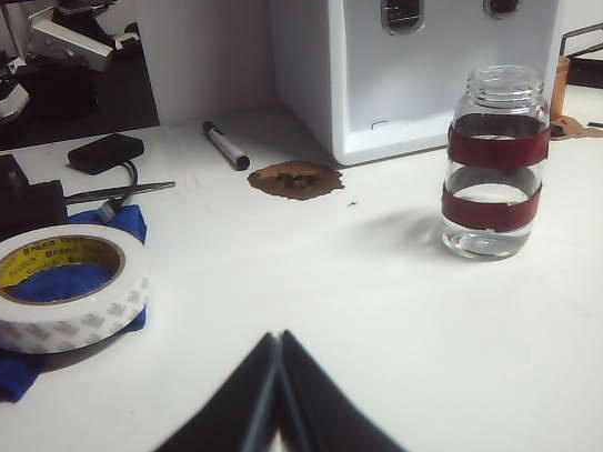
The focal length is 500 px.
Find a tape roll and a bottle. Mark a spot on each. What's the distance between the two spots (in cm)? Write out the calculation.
Tape roll: at (64, 324), depth ≈ 30.2 cm
Bottle: at (500, 133), depth ≈ 32.5 cm
Offset in the image plane ≈ 29.5 cm
Depth offset = 32.5 - 30.2 = 2.3 cm
Straight-line distance = √(offset in the image plane² + depth offset²) = √(29.5² + 2.3²) = 29.6 cm
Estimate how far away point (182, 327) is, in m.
0.35
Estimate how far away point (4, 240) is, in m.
0.40
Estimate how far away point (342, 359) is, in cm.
31.4
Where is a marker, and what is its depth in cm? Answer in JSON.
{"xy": [235, 156], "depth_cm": 56.5}
